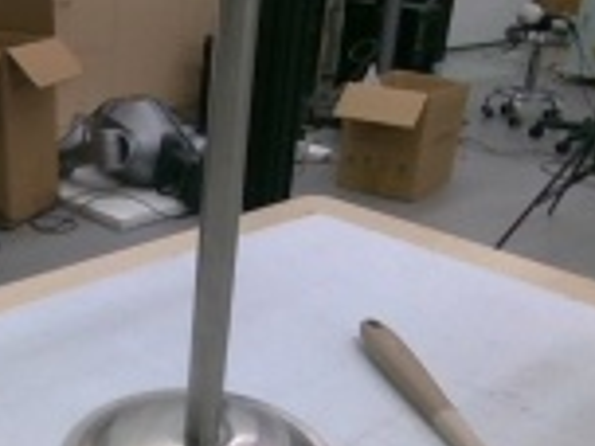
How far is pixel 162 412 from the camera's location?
482mm

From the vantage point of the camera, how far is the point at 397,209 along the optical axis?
299.1 centimetres

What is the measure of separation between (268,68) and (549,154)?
2250mm

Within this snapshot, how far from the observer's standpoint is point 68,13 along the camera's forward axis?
9.601 feet

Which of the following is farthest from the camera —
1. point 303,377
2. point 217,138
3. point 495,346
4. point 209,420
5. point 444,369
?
point 495,346

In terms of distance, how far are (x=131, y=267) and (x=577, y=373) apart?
337mm

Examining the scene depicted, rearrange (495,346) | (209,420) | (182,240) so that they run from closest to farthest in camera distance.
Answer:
(209,420), (495,346), (182,240)

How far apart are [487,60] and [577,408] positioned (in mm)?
4127

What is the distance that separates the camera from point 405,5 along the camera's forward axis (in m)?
4.072

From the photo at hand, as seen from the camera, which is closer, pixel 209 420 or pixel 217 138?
pixel 217 138

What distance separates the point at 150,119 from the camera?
2758mm

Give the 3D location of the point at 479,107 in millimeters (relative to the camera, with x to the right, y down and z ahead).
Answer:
(798, -514, 4177)

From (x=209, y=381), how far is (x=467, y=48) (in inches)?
170.03

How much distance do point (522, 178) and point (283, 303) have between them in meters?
2.926

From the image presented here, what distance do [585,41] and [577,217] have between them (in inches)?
55.72

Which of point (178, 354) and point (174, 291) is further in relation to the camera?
point (174, 291)

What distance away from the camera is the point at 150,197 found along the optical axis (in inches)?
104.91

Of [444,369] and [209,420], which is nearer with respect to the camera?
[209,420]

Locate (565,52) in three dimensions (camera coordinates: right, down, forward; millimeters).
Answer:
(1185, -761, 4277)

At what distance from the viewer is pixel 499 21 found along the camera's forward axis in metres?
4.479

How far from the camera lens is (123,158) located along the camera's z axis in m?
2.715

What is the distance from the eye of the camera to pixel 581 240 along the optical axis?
9.413 ft

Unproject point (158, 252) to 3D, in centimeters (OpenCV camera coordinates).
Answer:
(-12.0, 2.5, 72.5)
